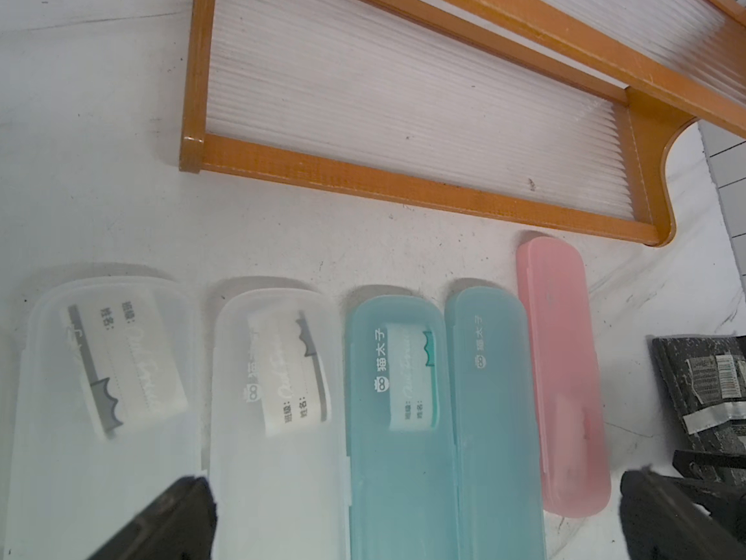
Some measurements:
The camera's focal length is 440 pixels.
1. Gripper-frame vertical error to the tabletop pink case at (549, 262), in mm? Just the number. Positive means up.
-118
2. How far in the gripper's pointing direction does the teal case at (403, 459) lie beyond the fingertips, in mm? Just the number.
134
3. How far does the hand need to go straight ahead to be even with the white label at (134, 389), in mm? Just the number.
110
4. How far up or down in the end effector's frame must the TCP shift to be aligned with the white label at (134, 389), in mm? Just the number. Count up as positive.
-81
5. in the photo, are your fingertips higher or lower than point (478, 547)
higher
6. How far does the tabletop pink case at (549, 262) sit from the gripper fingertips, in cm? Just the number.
35.7
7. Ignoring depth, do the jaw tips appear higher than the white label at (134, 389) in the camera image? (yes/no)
no
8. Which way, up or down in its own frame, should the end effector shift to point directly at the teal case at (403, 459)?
down
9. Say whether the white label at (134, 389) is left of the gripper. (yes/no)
yes
